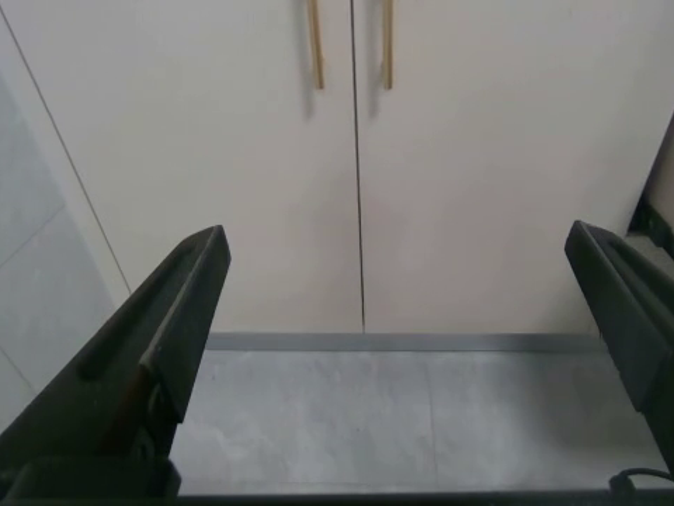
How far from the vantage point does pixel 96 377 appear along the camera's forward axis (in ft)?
0.259

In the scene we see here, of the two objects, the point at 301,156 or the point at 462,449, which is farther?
the point at 462,449

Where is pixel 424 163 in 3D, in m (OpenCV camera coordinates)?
(0.123, -0.125, 0.634)

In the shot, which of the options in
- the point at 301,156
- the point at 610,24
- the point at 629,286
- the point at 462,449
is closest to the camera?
the point at 629,286

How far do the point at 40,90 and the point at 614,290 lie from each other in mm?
698

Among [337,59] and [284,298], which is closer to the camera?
[337,59]

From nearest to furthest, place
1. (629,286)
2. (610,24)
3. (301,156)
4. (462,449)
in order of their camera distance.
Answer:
(629,286), (610,24), (301,156), (462,449)

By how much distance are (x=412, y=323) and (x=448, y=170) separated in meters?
0.323

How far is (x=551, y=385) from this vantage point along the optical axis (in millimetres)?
862

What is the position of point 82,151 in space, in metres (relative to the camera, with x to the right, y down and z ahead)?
(-0.350, -0.140, 0.647)

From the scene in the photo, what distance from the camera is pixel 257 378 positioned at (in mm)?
922

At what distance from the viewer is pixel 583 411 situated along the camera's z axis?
82.1cm

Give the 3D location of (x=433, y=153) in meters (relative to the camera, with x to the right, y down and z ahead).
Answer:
(0.133, -0.137, 0.624)

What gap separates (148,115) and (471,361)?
72.1 centimetres

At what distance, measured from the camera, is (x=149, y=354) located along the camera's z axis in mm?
83

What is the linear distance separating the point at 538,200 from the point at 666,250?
189 mm

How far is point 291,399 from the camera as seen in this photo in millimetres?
885

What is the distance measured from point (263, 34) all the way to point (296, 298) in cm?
43.5

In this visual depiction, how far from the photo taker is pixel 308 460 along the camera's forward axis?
0.799 metres

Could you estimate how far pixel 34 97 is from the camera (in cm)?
60.2

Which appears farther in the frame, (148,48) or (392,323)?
(392,323)

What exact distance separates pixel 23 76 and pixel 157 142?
6.68 inches

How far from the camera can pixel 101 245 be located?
74.9cm
